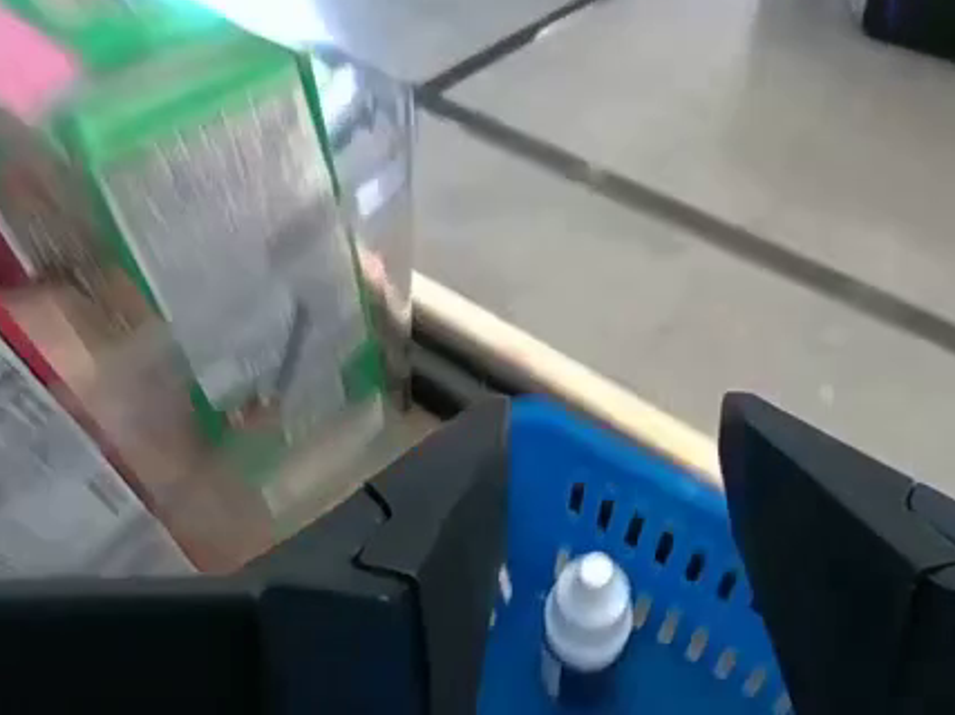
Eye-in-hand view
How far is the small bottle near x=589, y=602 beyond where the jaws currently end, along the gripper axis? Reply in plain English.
Looking down the gripper's axis, the fingertips are behind the small bottle near x=589, y=602 by 19 millimetres.

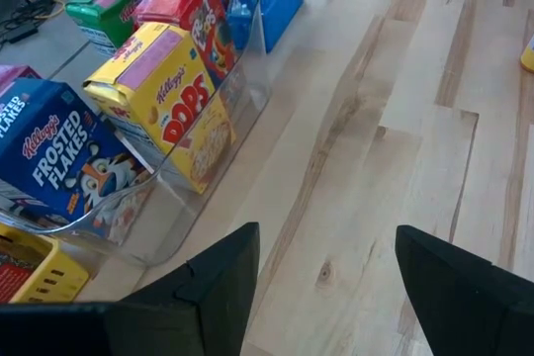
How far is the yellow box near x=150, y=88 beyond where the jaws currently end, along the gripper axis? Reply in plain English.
Looking down the gripper's axis, the fingertips are behind the yellow box near x=150, y=88 by 118 millimetres.

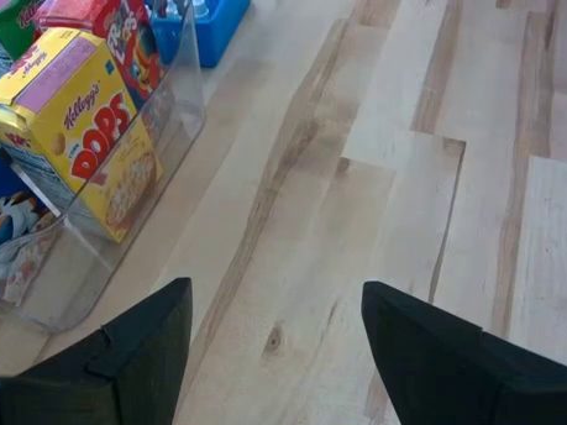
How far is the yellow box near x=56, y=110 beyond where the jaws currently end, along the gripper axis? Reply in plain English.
Looking down the gripper's axis, the fingertips are behind the yellow box near x=56, y=110 by 119 millimetres.

